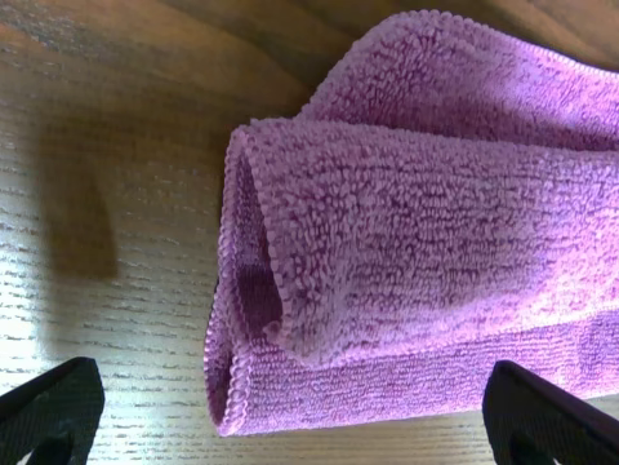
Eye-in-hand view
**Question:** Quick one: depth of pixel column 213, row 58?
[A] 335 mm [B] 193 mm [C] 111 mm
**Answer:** C

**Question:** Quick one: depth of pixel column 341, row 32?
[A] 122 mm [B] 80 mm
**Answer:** A

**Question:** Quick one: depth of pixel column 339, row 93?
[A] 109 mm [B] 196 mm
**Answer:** A

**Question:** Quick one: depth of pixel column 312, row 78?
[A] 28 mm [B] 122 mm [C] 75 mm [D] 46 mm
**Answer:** B

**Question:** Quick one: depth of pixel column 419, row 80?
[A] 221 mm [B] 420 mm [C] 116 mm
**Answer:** C

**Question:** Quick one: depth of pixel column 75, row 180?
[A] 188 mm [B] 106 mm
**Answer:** B

